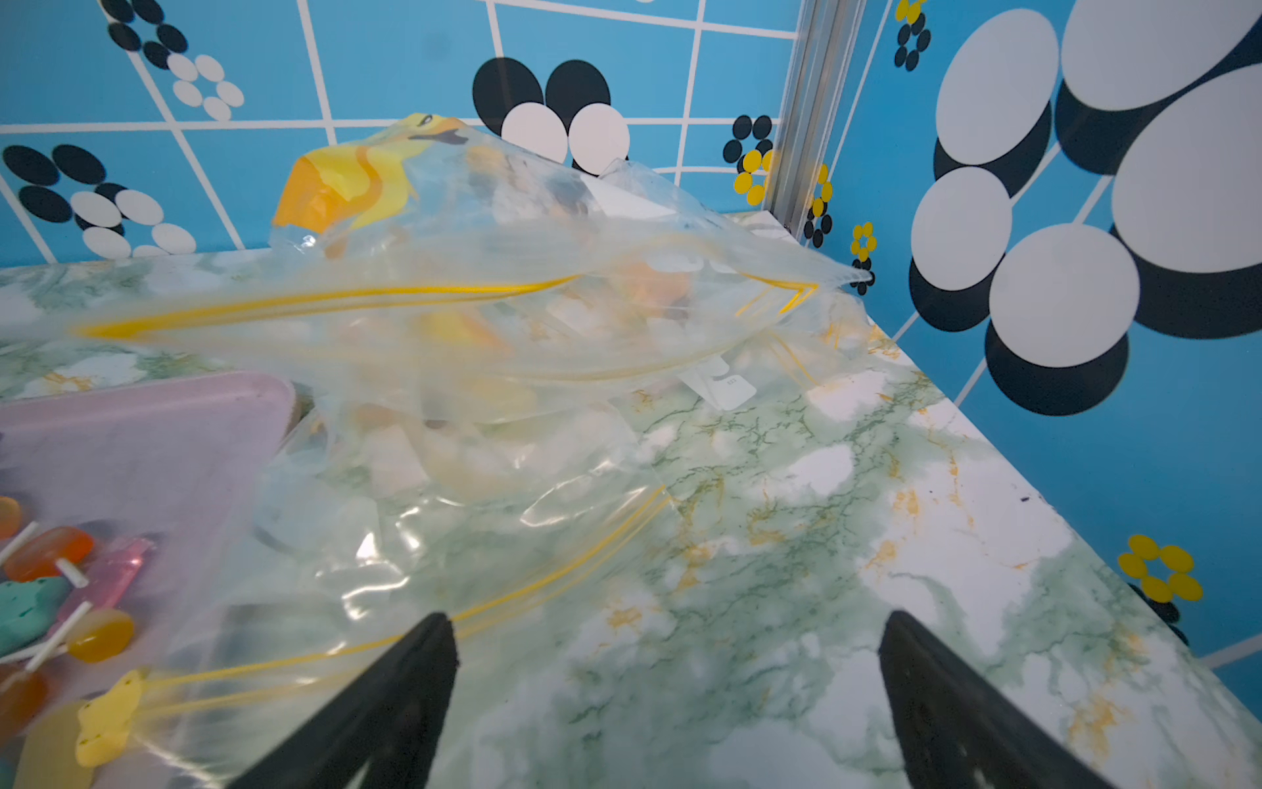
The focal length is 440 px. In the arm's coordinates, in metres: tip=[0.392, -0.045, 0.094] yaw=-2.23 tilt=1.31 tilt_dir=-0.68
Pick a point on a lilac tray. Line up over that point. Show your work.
Lilac tray: pixel (160, 478)
Spot straight below the gripper: (640, 737)
Error right in the image ~ -0.218 m
Error up in the image ~ 0.082 m
Image right, in the arm's axes = (cos(yaw), sin(yaw)) = (cos(-2.23), sin(-2.23)) = (-0.612, -0.790)
Image up, in the arm's axes = (-sin(yaw), cos(yaw)) = (0.790, -0.612)
Move = error right * image right + error up * image up = -0.218 * (-0.612, -0.790) + 0.082 * (0.790, -0.612) = (0.198, 0.122) m
Target = tip + move = (0.392, -0.045) + (0.198, 0.122) = (0.590, 0.077) m
Distance to move = sqrt(0.198**2 + 0.122**2) = 0.233 m
Lined up before the move (within 0.02 m)? 0.233 >= 0.02, so no
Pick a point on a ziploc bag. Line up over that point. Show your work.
Ziploc bag: pixel (493, 532)
Spot straight below the gripper: (640, 737)
Error right in the image ~ -0.066 m
Error up in the image ~ 0.065 m
Image right, in the arm's axes = (cos(yaw), sin(yaw)) = (cos(-2.23), sin(-2.23)) = (-0.612, -0.790)
Image up, in the arm's axes = (-sin(yaw), cos(yaw)) = (0.790, -0.612)
Move = error right * image right + error up * image up = -0.066 * (-0.612, -0.790) + 0.065 * (0.790, -0.612) = (0.092, 0.012) m
Target = tip + move = (0.392, -0.045) + (0.092, 0.012) = (0.484, -0.033) m
Distance to move = sqrt(0.092**2 + 0.012**2) = 0.093 m
Lined up before the move (within 0.02 m)? 0.093 >= 0.02, so no
